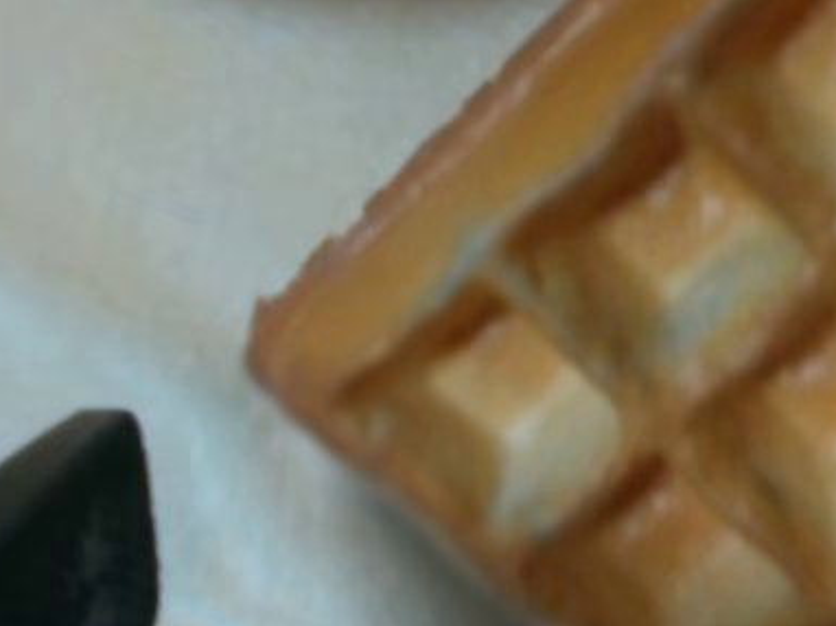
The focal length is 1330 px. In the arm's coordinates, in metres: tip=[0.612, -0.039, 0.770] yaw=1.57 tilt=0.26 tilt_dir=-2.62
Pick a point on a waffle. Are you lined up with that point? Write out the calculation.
Waffle: pixel (742, 331)
Spot straight below the gripper: (642, 488)
Gap right in the image ≈ 0.009 m
Gap up in the image ≈ 0.017 m
Image right, in the arm's axes = (cos(yaw), sin(yaw)) = (cos(1.57), sin(1.57)) = (0.001, 1.000)
Image up, in the arm's axes = (-sin(yaw), cos(yaw)) = (-1.000, 0.001)
Move = gap right × image right + gap up × image up = 0.009 × (0.001, 1.000) + 0.017 × (-1.000, 0.001) = (-0.017, 0.009) m
Target = tip + move = (0.612, -0.039) + (-0.017, 0.009) = (0.595, -0.030) m
Distance to move = √((-0.017)² + 0.009²) = 0.019 m
Lined up (within 0.02 m)? 0.019 < 0.02, so yes
